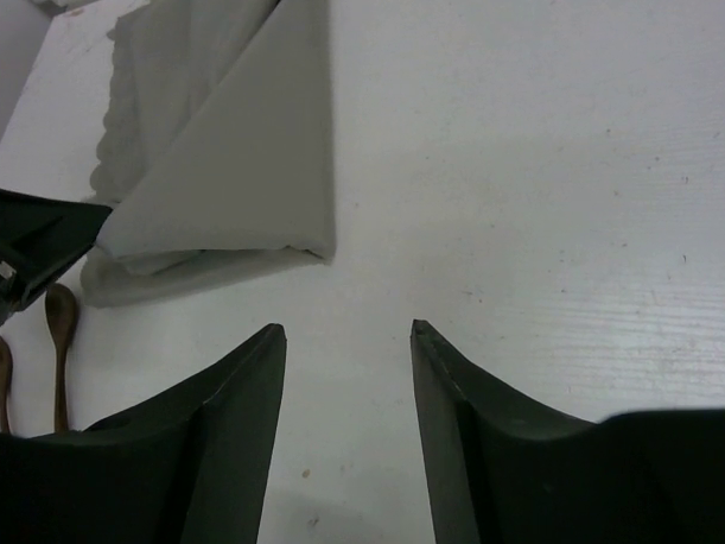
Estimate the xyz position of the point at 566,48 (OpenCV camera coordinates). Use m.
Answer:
(0.127, -0.139, 0.288)

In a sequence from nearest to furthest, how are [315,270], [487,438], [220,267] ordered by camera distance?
1. [487,438]
2. [315,270]
3. [220,267]

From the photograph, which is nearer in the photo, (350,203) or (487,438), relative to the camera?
(487,438)

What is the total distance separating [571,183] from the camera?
0.849 feet

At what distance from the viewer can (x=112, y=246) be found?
308 millimetres

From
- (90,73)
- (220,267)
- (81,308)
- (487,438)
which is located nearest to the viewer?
(487,438)

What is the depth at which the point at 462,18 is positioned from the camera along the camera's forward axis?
331 mm

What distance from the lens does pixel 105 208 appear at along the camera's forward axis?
1.068 ft

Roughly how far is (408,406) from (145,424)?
0.202 m

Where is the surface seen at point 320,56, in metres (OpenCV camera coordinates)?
(-0.033, -0.171, 0.371)

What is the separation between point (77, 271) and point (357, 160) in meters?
0.295

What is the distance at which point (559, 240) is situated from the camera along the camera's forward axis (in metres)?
0.251

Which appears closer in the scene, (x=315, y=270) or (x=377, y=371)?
(x=377, y=371)

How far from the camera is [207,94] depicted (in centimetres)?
39.7

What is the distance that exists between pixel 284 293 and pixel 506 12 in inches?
9.59

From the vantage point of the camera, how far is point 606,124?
261 millimetres

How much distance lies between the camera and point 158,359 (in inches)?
14.01

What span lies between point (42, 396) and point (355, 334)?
0.305m

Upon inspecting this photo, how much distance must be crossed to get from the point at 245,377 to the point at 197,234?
0.751 ft

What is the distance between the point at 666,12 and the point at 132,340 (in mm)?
427

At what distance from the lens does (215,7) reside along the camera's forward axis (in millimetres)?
405

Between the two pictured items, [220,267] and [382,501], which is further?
[220,267]

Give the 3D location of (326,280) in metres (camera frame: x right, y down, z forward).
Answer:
(-0.023, 0.006, 0.305)
